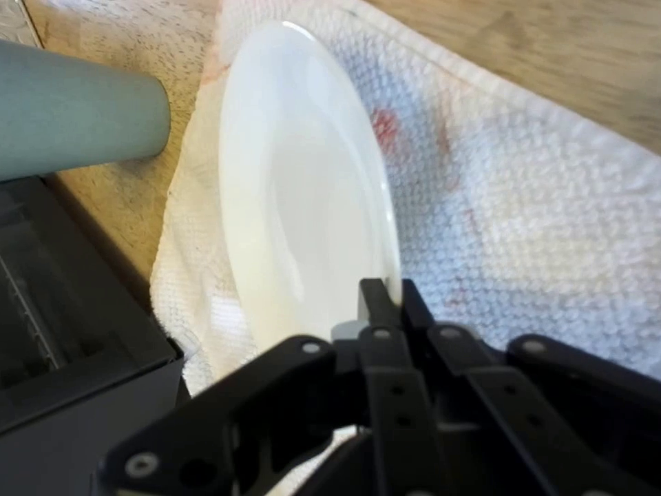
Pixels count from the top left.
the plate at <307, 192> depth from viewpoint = 24 centimeters
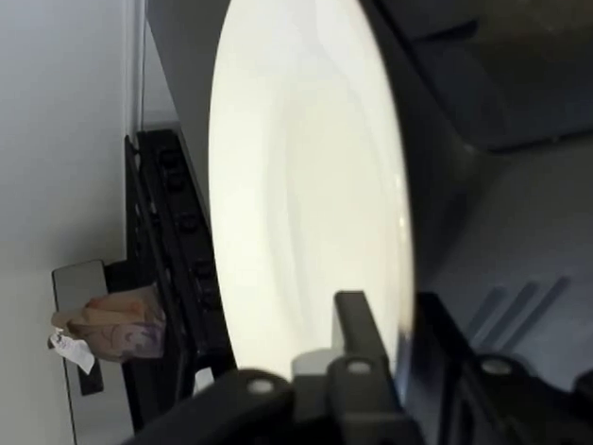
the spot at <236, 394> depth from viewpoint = 12 centimeters
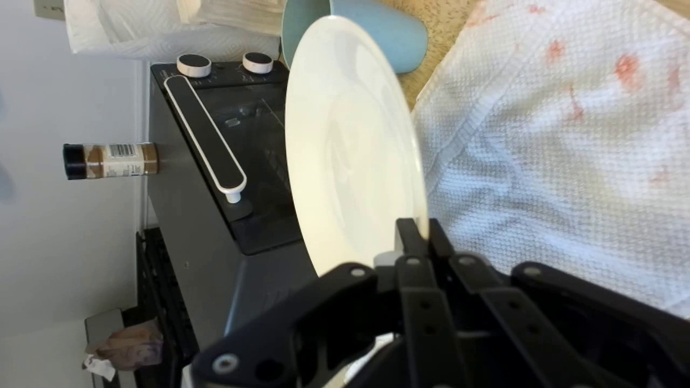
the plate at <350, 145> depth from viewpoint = 24 centimeters
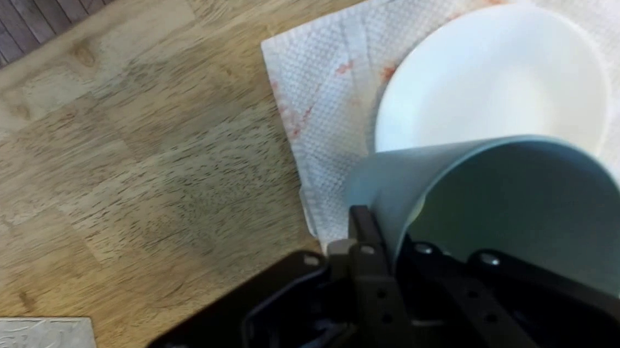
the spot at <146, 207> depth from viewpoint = 34 centimeters
